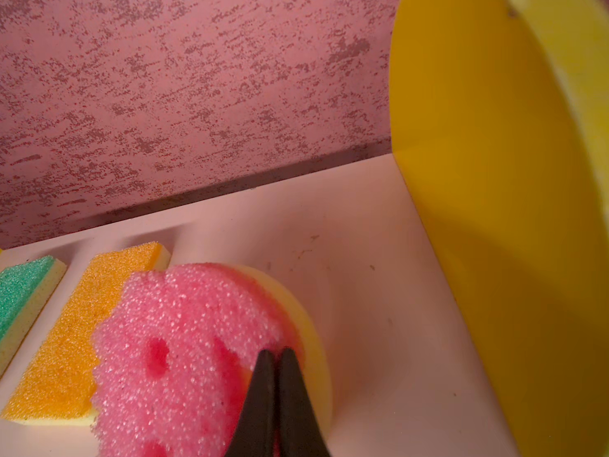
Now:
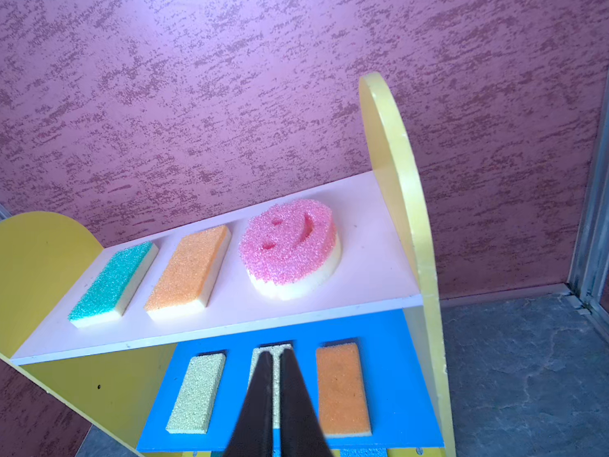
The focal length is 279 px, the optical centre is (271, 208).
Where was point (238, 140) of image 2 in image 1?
[187, 93]
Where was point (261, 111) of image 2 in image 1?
[218, 47]
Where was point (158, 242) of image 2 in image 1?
[67, 253]
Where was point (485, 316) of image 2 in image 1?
hidden
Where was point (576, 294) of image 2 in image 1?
hidden
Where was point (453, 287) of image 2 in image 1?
hidden
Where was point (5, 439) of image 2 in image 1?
out of view
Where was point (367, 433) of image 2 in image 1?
out of view
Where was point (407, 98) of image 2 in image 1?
hidden
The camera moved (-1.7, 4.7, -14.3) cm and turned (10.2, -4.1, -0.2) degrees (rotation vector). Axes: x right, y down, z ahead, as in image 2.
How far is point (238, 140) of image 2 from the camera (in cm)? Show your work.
In image 1: (187, 93)
Lens distortion: small, but non-square pixels can throw off triangulation
Estimated depth: about 49.7 cm
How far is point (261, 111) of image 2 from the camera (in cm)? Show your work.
In image 1: (218, 47)
Lens distortion: small, but non-square pixels can throw off triangulation
Estimated depth: about 46.4 cm
